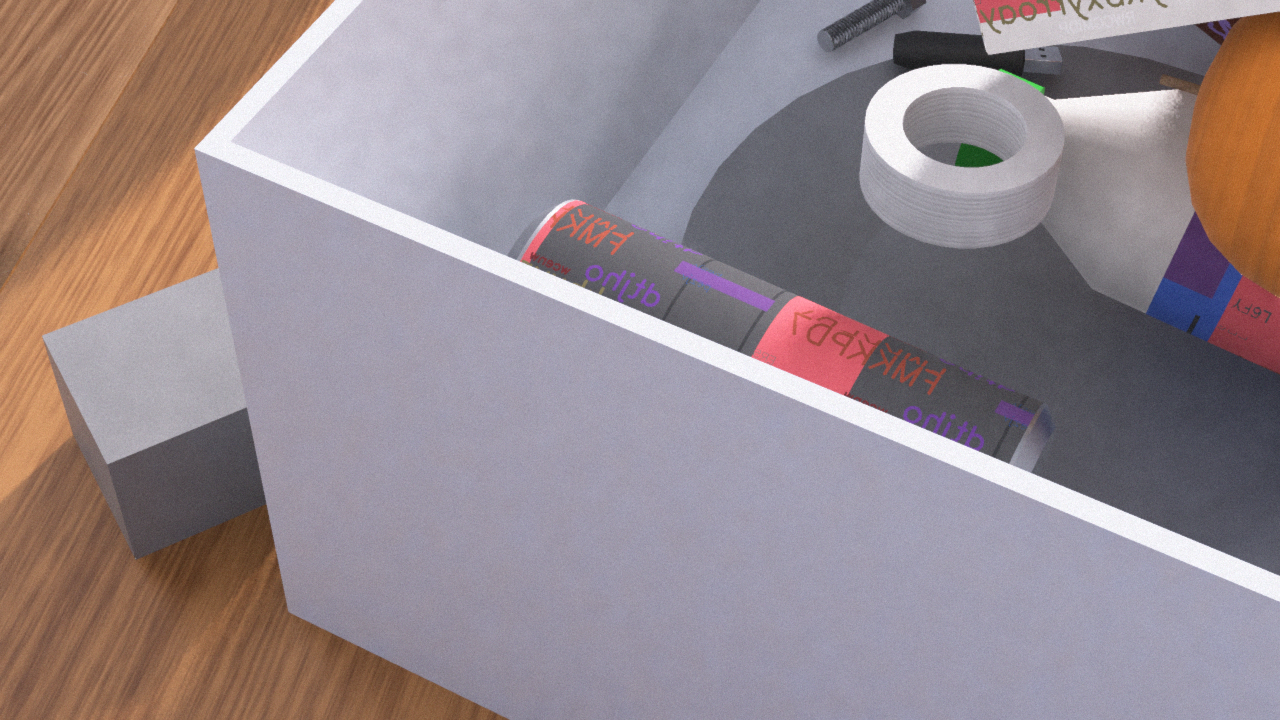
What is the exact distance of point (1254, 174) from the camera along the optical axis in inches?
18.02

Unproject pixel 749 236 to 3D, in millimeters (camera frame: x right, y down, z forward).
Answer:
(32, -36, 601)

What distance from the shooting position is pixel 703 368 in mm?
372

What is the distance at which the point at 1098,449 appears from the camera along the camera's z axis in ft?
1.852

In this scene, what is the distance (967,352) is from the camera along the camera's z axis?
0.586 m

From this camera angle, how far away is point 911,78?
21.14 inches

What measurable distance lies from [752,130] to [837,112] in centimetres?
2.9

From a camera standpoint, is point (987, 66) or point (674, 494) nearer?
point (674, 494)

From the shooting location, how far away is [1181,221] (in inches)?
20.75

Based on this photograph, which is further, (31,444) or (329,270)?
(31,444)

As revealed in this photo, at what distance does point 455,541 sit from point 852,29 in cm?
27.6

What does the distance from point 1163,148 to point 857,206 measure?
0.369 feet

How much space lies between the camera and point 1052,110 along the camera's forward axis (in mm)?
528

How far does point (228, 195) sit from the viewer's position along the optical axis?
0.407 meters

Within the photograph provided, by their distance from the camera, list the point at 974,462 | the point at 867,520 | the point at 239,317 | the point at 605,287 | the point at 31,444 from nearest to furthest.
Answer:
the point at 974,462, the point at 867,520, the point at 239,317, the point at 605,287, the point at 31,444

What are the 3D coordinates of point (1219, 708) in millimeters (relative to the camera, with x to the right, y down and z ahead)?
(105, 63, 369)

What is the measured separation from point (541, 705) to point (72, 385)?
5.79 inches
